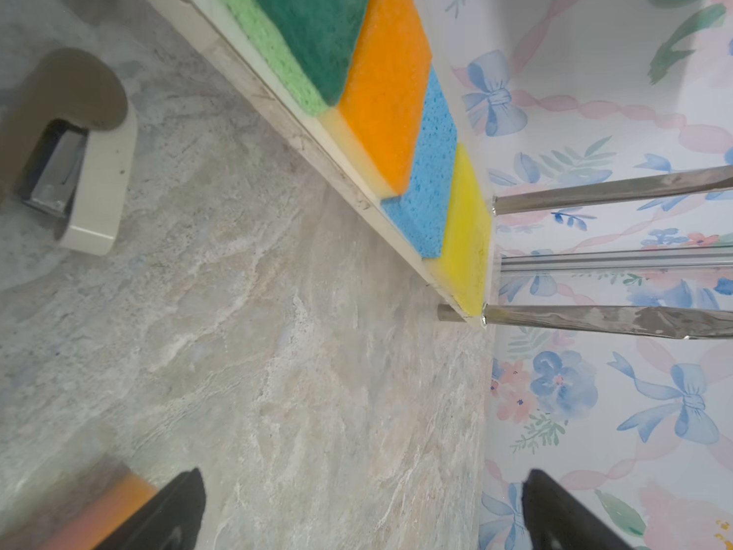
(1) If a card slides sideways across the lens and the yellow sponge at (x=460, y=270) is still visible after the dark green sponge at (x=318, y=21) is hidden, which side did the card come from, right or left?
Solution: Left.
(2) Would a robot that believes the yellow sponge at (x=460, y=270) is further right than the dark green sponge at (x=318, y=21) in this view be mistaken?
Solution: No.
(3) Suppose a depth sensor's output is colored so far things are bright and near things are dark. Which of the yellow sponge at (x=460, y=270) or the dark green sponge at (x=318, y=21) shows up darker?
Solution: The dark green sponge.
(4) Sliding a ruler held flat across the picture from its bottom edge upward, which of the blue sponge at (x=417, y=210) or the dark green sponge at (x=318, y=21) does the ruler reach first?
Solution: The blue sponge.
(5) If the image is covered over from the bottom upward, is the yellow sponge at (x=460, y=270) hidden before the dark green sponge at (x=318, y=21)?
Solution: Yes.
